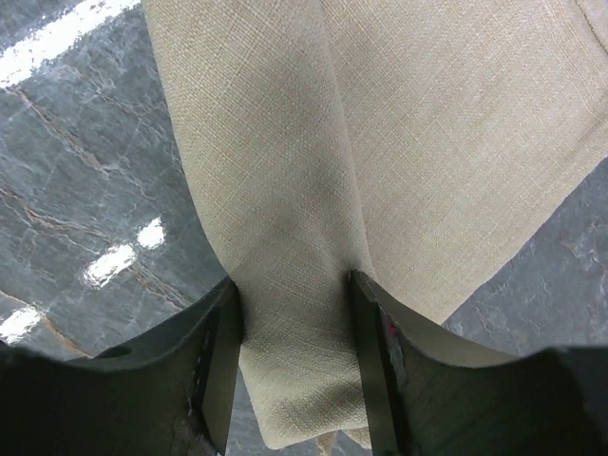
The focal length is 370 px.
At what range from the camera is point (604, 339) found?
231 millimetres

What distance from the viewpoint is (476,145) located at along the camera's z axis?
0.521ft

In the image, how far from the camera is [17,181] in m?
0.12

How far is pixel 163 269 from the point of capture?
0.486ft

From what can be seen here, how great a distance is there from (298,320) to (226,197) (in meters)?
0.05

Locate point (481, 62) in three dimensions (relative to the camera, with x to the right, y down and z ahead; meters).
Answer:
(0.071, -0.066, 0.145)

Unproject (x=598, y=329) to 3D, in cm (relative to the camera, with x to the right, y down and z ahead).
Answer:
(18.1, 6.1, 22.5)

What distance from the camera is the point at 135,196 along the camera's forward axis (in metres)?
0.14

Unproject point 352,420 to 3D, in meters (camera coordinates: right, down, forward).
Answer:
(0.020, 0.076, 0.146)

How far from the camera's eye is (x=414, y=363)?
0.218 ft

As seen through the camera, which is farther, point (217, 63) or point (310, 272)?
point (310, 272)

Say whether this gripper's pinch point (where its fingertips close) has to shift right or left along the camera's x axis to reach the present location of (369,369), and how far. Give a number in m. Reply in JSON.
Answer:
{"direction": "right", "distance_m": 0.022}

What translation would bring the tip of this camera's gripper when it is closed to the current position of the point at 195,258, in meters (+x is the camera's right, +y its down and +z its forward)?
(-0.041, -0.009, 0.001)

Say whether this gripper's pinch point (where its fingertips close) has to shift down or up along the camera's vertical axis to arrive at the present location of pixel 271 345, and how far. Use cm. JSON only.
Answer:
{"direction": "down", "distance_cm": 2.2}

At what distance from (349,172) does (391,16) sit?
0.06 metres

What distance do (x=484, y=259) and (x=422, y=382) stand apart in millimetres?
141

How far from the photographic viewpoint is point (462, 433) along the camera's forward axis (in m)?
0.05

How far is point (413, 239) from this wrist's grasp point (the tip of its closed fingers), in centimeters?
5.9

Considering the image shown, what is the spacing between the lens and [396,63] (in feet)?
0.45

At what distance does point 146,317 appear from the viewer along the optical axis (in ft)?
0.51

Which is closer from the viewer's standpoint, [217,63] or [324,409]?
[217,63]

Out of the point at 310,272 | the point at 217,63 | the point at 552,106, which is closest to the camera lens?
the point at 217,63

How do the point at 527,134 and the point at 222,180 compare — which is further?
the point at 527,134

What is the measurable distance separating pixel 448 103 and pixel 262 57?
3.22 inches

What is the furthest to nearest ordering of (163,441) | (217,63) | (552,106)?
(552,106)
(217,63)
(163,441)

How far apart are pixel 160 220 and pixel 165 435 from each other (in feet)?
0.29

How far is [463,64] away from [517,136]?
0.04 metres
